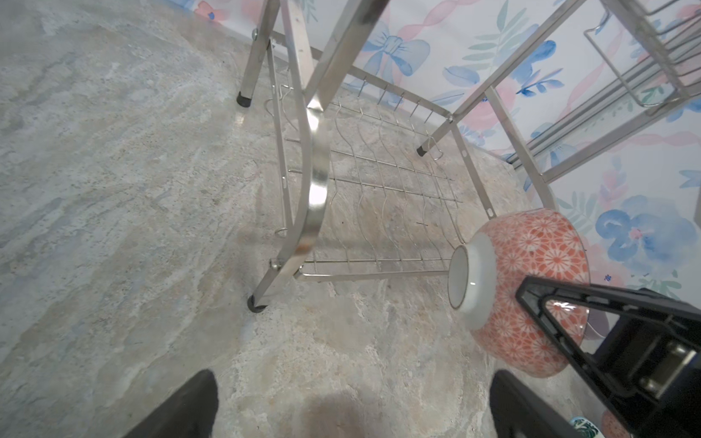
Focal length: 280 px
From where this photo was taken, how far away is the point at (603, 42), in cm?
53.8
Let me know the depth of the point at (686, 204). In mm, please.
521
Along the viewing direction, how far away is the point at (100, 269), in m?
0.208
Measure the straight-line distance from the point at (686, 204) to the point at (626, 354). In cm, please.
61.2
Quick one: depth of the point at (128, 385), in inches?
7.4
